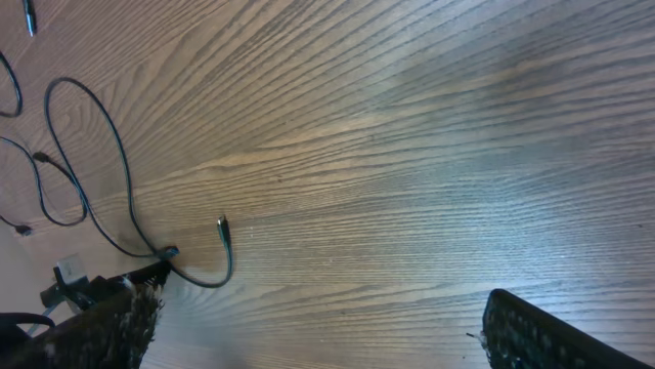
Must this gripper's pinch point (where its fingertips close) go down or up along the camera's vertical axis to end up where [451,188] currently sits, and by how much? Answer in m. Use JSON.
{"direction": "up", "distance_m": 0.031}

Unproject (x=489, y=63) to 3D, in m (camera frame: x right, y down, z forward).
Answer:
(0.107, -0.077, 0.213)

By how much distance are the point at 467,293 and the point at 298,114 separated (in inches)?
8.43

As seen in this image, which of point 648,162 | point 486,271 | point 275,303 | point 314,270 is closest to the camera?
point 648,162

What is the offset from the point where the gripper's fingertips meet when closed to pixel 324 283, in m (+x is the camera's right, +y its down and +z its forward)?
(0.001, 0.073, 0.263)

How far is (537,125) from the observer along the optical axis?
215mm

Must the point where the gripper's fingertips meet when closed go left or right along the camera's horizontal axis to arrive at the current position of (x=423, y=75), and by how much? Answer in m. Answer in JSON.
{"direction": "right", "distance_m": 0.070}

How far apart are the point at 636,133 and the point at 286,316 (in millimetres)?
372

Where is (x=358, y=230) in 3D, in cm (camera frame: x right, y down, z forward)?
(3.2, 4.4, 31.1)

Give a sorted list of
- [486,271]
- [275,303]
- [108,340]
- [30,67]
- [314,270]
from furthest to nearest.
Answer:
[30,67] > [275,303] > [314,270] > [486,271] > [108,340]

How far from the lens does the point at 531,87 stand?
20.8 cm

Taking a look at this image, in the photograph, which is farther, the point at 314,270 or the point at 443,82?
the point at 314,270

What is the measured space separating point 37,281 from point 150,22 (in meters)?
0.767

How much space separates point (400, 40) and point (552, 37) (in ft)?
0.296

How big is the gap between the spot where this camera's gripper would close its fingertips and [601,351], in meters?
0.062

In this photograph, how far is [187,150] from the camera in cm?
36.8

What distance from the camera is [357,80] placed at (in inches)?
10.04

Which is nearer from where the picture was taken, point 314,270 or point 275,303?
point 314,270

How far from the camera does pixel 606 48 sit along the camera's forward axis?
0.610ft

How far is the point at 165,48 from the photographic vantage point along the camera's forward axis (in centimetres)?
32.5

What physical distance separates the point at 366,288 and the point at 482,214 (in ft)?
0.457

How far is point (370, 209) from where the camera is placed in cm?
29.6

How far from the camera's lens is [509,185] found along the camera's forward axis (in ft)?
0.778

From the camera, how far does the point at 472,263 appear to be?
274 millimetres

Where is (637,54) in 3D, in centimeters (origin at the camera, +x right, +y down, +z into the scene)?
(17.2, -7.1, 18.2)

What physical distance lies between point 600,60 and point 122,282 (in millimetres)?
517

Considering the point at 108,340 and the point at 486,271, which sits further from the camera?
the point at 486,271
